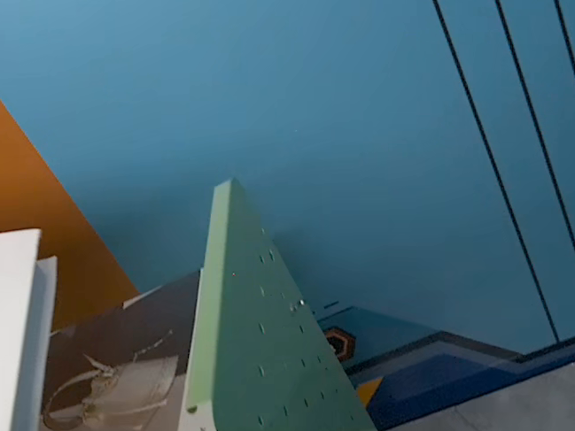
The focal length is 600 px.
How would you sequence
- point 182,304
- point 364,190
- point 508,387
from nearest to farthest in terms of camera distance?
point 182,304 < point 364,190 < point 508,387

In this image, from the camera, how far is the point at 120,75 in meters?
0.454

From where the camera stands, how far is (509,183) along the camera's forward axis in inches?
21.27

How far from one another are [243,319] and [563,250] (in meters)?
0.375

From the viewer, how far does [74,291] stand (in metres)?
0.546

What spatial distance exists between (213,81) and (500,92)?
219mm

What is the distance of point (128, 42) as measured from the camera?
0.443 metres

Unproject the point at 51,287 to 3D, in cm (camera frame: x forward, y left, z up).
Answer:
(29.2, 12.3, -3.5)

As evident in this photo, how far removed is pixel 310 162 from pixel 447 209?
127mm

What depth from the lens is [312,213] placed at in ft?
1.750

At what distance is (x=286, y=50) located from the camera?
463 mm

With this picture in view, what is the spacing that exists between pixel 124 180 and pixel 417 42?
25.2 centimetres

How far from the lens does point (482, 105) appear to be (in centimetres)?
50.4

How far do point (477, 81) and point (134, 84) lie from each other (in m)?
0.264

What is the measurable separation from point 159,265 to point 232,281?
9.73 inches

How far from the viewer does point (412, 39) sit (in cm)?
47.2

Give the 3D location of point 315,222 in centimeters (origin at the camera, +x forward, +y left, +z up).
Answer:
(53.8, -1.9, -0.6)

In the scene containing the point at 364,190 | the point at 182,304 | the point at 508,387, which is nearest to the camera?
the point at 182,304

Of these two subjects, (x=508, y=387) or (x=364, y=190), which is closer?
(x=364, y=190)

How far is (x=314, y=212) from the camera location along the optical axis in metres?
0.534

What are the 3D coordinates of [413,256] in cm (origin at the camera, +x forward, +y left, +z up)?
(56.6, -10.5, -3.4)
